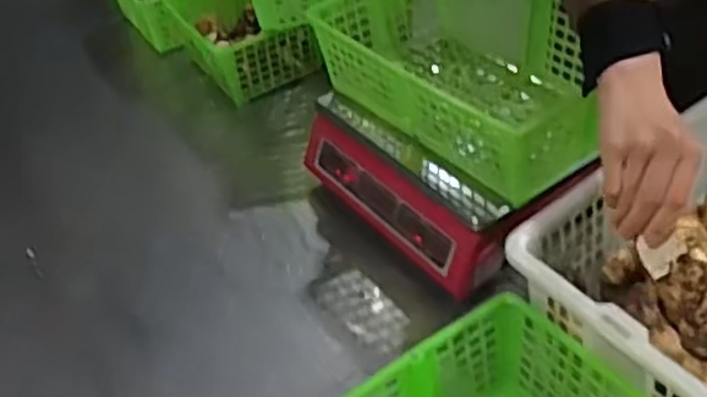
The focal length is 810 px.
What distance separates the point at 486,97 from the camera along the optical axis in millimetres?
894

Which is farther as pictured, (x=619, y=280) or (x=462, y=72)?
(x=462, y=72)

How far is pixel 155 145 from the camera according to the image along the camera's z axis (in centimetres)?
111.6

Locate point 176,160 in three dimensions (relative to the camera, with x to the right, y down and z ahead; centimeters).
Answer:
(-23.9, -5.2, 109.4)

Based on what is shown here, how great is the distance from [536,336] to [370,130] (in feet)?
1.070

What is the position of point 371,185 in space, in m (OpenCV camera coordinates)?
(0.020, -0.015, 0.898)

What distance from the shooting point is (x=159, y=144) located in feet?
3.664

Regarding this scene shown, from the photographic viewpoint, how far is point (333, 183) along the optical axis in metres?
0.968

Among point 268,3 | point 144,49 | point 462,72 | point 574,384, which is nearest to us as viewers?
point 574,384

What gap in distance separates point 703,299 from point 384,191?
38.0cm

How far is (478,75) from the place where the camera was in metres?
0.934

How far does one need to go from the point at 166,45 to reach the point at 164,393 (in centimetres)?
65.9

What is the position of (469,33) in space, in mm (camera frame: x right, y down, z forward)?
(141, -202, 986)

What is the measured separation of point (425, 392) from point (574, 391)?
123 mm

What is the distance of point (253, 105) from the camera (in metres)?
1.164

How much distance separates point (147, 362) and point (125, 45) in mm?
683

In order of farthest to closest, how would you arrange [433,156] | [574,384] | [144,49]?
[144,49], [433,156], [574,384]

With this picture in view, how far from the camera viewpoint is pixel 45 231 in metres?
0.974

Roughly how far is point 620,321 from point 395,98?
363mm

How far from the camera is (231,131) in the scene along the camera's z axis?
1129 millimetres

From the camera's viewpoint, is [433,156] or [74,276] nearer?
[433,156]

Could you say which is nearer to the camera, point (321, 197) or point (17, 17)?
point (321, 197)

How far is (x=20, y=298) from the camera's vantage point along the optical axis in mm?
941
